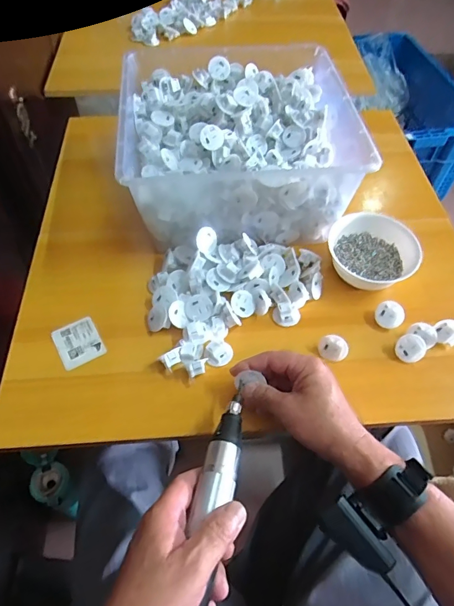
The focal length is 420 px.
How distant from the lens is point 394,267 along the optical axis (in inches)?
21.66

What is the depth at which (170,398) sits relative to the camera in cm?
46.6

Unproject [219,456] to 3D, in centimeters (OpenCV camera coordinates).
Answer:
(-0.7, 13.8, 38.0)

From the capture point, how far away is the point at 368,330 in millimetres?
522

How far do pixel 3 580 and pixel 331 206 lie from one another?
70.3cm

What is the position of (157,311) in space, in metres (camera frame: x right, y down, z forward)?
(-0.085, 0.010, 0.516)

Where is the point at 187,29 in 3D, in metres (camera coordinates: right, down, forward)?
(-0.077, -0.529, 0.821)

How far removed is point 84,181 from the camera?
2.174 feet

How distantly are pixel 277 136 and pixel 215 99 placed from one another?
0.329ft

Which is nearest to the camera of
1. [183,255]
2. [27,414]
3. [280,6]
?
[27,414]

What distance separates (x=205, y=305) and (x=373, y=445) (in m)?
0.241

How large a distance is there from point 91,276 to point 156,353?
0.528ft

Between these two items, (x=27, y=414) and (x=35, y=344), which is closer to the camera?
(x=27, y=414)

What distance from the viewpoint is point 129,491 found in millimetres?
539

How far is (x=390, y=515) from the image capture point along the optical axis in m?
0.361

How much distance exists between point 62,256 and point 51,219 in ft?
0.225

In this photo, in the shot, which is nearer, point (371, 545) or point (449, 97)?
point (371, 545)

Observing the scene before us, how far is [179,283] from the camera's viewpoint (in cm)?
53.8

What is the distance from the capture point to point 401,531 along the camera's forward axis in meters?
0.360

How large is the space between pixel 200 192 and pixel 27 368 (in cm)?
29.1

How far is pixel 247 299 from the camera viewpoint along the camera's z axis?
522mm

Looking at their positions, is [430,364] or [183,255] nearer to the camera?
[430,364]

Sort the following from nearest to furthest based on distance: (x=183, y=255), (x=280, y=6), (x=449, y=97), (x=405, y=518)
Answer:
(x=405, y=518) → (x=183, y=255) → (x=280, y=6) → (x=449, y=97)
